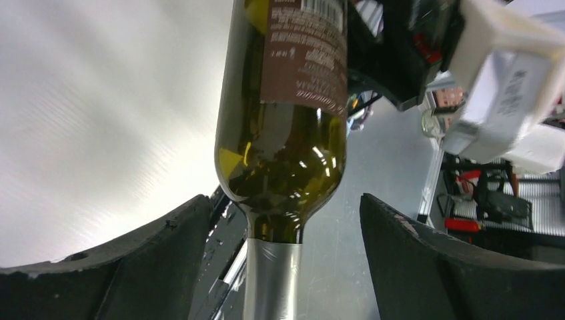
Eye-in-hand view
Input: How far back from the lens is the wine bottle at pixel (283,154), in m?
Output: 0.130 m
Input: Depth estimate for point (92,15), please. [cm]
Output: 23.1 cm
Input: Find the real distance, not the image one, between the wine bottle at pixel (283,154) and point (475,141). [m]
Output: 0.083 m
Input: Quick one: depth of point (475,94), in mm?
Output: 117 mm
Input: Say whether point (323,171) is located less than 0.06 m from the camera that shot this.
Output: No
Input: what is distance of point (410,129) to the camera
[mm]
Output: 717 mm
